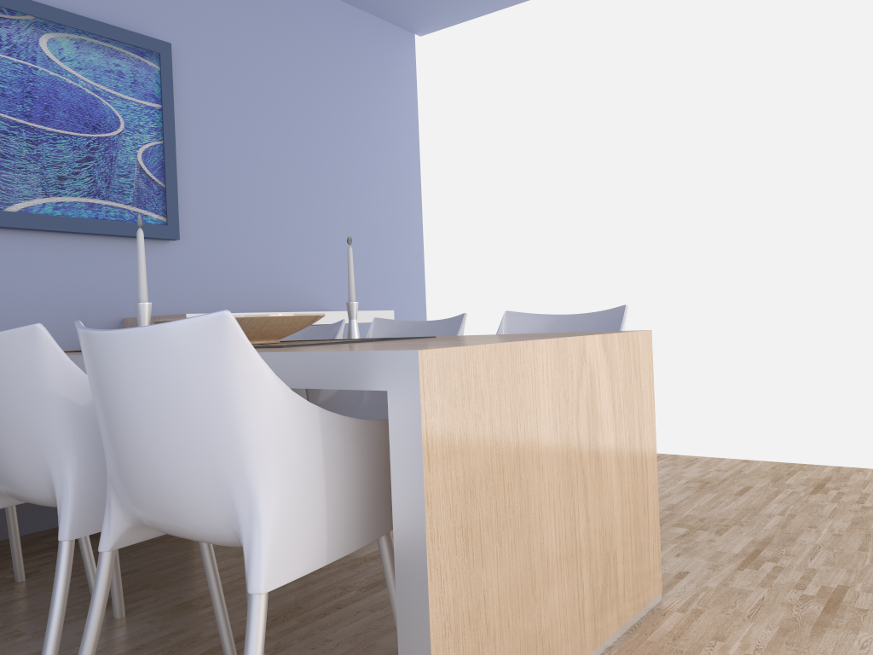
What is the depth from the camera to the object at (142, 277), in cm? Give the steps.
Edge pixels: (141, 215), (141, 326)
Physical size across the line of sight ≈ 27.9 cm
Size in the image = 326 − 215 = 111 px
Focal length ≈ 760 px
Depth = focal length × physical size ÷ size in the image = 760 × 27.9 ÷ 111 = 191.0 cm
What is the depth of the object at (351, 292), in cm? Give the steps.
Edge pixels: (351, 237), (353, 339)
Physical size across the line of sight ≈ 33.7 cm
Size in the image = √((353 − 351)² + (339 − 237)²) = 102 px
Depth = focal length × physical size ÷ size in the image = 760 × 33.7 ÷ 102 = 251.1 cm
